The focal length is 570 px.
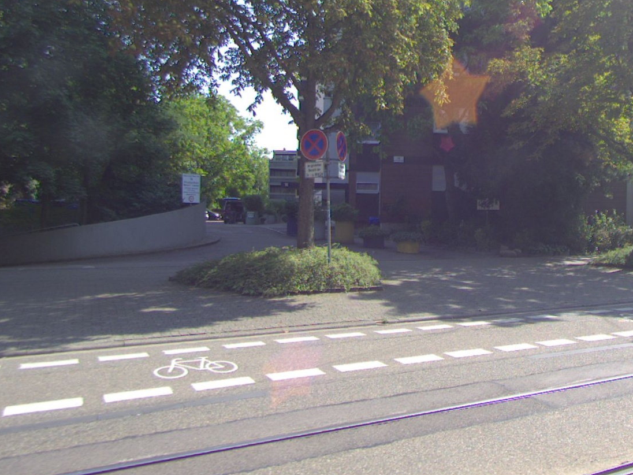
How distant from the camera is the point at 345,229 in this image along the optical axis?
25.8 m

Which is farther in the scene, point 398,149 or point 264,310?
point 398,149

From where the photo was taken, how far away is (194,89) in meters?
14.4

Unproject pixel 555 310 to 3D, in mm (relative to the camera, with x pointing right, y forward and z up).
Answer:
(4049, 9206, -1191)

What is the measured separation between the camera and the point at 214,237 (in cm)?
2641

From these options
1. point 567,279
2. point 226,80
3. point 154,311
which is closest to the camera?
point 154,311

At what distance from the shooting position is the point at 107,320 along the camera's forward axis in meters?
8.37

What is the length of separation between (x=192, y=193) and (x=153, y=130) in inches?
117

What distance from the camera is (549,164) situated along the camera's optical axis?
63.6 ft

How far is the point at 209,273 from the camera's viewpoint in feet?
39.3

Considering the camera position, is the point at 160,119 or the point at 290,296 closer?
the point at 290,296

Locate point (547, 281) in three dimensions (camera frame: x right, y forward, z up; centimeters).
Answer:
(531, 1253, -99)

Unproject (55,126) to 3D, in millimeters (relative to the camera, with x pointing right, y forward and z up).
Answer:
(-8670, 20597, 3614)

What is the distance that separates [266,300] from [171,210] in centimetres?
1516

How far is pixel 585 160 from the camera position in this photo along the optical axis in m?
21.8

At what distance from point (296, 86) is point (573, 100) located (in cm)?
925

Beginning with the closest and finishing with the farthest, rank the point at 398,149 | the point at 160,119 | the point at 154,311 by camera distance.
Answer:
1. the point at 154,311
2. the point at 160,119
3. the point at 398,149

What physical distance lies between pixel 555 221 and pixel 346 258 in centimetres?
1247

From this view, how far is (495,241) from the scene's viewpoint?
2114 cm

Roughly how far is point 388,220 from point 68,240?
13.8 m

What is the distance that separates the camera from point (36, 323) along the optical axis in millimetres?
8258

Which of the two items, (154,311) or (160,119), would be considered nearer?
(154,311)

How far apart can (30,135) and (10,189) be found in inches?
146
